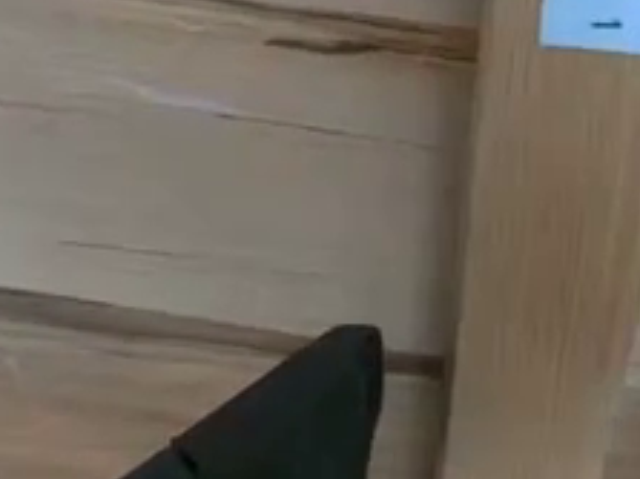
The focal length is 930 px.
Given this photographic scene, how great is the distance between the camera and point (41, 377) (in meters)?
0.117

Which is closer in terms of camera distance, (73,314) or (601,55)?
(601,55)

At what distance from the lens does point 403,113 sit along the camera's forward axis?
10.0cm

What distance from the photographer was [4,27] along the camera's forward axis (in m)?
0.099

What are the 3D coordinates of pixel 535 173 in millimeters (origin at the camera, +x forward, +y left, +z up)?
(93, -22, 7)

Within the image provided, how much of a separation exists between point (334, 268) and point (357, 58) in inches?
0.98

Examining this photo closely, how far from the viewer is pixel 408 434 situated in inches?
4.62

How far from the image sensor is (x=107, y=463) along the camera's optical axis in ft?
0.401

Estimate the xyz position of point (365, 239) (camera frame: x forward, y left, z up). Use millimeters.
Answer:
(106, -6, 0)

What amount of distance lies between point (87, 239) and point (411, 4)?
0.045 meters

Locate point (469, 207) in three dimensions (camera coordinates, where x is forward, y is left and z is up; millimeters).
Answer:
(96, -16, 3)

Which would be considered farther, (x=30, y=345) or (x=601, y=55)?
(x=30, y=345)

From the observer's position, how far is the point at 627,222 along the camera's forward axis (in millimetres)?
94

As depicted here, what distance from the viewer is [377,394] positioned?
4.25 inches

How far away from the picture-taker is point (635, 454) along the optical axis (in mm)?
117

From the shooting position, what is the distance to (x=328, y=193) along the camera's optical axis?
0.342ft

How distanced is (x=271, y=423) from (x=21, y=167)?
4.5cm

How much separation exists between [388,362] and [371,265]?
13mm

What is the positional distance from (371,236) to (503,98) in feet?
0.078

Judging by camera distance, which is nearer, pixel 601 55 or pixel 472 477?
pixel 601 55
